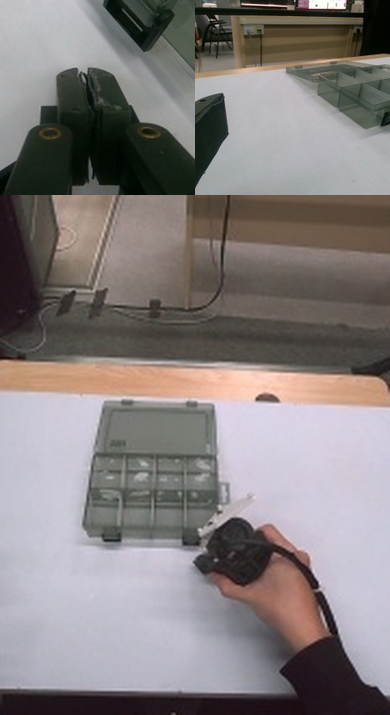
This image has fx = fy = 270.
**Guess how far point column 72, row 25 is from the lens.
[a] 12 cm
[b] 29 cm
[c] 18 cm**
[a]

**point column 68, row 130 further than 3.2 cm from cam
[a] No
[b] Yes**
[b]

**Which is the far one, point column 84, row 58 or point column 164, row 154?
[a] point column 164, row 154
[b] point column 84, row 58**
[b]

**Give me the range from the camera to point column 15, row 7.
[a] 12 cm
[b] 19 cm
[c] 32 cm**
[a]

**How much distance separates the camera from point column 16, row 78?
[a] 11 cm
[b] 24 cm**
[a]

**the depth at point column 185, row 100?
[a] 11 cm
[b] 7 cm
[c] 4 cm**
[a]

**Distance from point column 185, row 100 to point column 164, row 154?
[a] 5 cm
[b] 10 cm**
[a]

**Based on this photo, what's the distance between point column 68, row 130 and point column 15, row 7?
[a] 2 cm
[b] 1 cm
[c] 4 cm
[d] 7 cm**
[d]

